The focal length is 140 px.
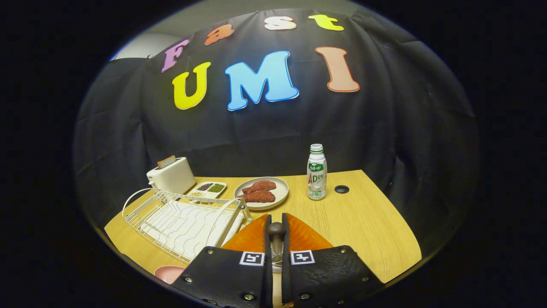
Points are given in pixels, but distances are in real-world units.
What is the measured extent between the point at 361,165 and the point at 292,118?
1.366 feet

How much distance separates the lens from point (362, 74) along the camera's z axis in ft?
1.427

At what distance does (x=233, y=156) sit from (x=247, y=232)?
593 millimetres

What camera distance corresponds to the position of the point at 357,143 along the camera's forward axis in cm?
55.7

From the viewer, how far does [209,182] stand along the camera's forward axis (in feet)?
1.976

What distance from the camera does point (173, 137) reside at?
65.4cm

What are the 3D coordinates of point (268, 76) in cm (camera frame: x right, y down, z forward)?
(-3.6, -40.8, 49.9)

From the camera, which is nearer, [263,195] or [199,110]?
[263,195]

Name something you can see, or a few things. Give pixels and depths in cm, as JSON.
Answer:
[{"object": "wooden table", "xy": [367, 223], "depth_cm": 27.0}, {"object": "bottle", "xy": [316, 173], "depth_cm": 38.4}, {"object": "dark-handled spoon", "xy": [276, 233], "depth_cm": 9.8}, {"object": "dish rack", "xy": [183, 223], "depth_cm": 32.9}]

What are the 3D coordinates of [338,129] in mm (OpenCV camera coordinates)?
(261, -145, 545)

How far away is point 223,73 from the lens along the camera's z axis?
1.716 ft

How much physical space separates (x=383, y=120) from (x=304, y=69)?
45.5 cm

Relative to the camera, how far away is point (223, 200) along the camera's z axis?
13.78 inches

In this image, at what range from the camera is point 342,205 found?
371mm

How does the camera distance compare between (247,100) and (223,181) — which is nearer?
(247,100)

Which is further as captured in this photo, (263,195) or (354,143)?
(354,143)

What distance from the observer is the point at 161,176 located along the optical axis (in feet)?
1.325

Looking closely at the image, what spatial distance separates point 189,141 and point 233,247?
2.483 feet
